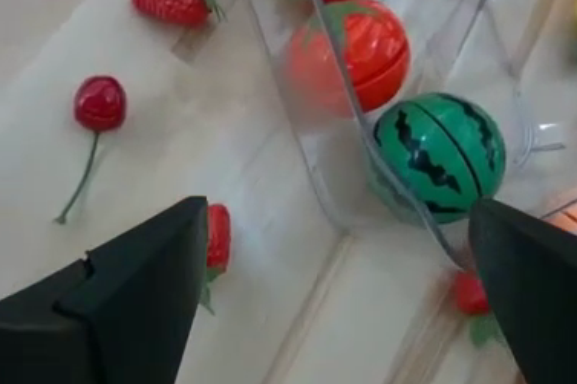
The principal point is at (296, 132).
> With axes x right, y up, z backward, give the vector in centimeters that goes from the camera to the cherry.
(-8.1, 1.2, -20.3)
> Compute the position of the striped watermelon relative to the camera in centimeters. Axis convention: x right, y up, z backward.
(6.0, -1.0, -20.6)
